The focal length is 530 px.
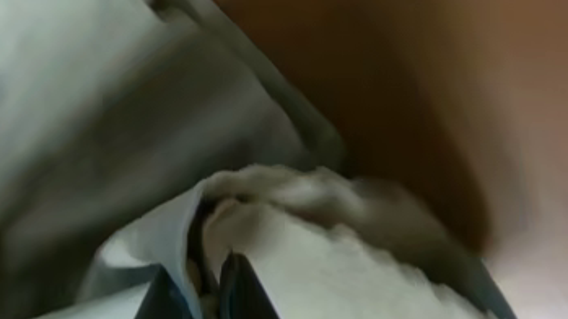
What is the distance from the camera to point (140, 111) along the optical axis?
0.925ft

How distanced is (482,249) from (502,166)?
0.126ft

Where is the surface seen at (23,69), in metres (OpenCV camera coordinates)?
(-0.158, -0.054, 0.298)

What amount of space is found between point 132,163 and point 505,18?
0.20 m

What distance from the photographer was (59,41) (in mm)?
286

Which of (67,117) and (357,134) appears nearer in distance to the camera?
(357,134)

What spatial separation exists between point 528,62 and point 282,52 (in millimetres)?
101

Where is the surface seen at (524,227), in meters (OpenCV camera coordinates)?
(0.099, 0.027, 0.242)

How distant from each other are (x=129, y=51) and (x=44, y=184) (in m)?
0.11

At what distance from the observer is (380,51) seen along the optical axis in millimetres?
238

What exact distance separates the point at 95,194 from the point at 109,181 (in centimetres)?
1.4

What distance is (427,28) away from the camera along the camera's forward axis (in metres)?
0.23

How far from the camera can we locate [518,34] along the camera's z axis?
222 millimetres

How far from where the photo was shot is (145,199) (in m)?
0.29

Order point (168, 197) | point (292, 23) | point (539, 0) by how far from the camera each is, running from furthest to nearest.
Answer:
point (168, 197) > point (292, 23) > point (539, 0)

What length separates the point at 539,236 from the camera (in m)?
0.24

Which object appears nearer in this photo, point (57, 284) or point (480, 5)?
point (480, 5)

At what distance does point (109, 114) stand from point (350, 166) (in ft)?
0.45

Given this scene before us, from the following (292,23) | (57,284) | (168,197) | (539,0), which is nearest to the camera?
(539,0)

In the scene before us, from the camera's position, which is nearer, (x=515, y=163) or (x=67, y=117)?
(x=515, y=163)

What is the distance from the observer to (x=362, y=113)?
0.25m

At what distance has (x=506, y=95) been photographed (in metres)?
0.23

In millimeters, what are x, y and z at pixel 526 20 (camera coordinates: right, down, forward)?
(94, -55, 219)
